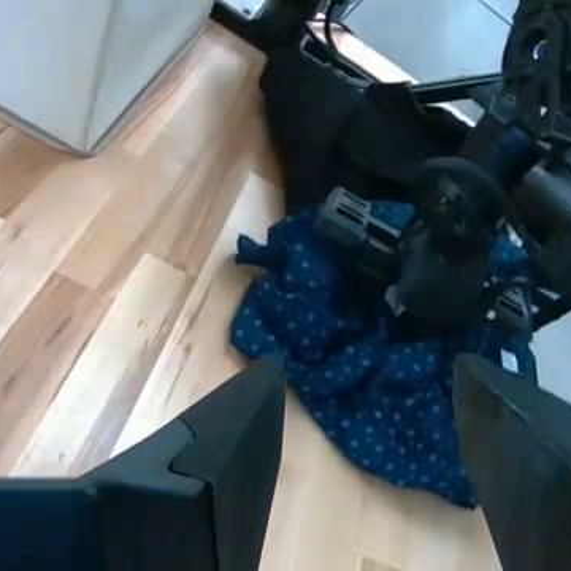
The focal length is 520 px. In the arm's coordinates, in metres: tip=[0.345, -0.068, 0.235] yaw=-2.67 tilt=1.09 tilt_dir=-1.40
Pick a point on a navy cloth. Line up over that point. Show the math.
Navy cloth: pixel (368, 378)
Where the gripper would land: (124, 565)
Offset right in the image: about 0.139 m
Offset up in the image: about 0.134 m
Image right, in the arm's axes = (cos(yaw), sin(yaw)) = (cos(-2.67), sin(-2.67)) = (-0.891, -0.454)
Image up, in the arm's axes = (-sin(yaw), cos(yaw)) = (0.454, -0.891)
Move = offset right * image right + offset up * image up = 0.139 * (-0.891, -0.454) + 0.134 * (0.454, -0.891) = (-0.063, -0.183) m
Goal = tip + move = (0.345, -0.068) + (-0.063, -0.183) = (0.282, -0.251) m
Length of the move = sqrt((-0.063)^2 + (-0.183)^2) = 0.194 m
Already lined up (within 0.02 m)? 0.194 >= 0.02, so no
